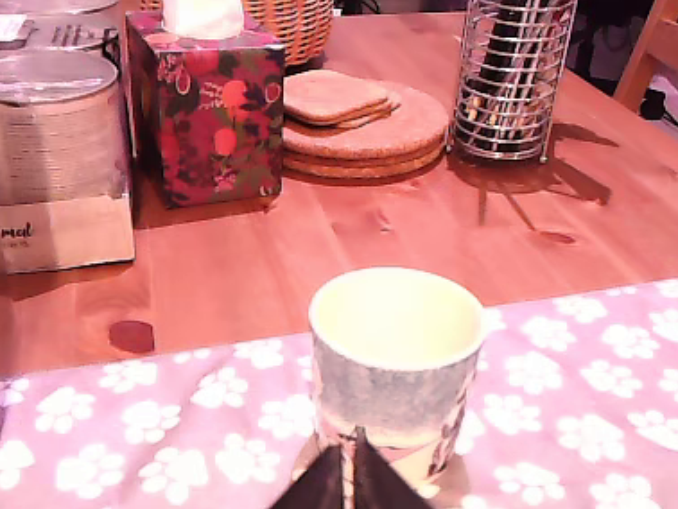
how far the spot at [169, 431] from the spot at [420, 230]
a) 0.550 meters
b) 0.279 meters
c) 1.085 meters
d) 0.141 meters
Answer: b
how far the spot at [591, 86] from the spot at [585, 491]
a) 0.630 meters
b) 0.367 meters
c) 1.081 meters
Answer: a
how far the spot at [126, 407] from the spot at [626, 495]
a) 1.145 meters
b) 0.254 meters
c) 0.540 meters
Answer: b
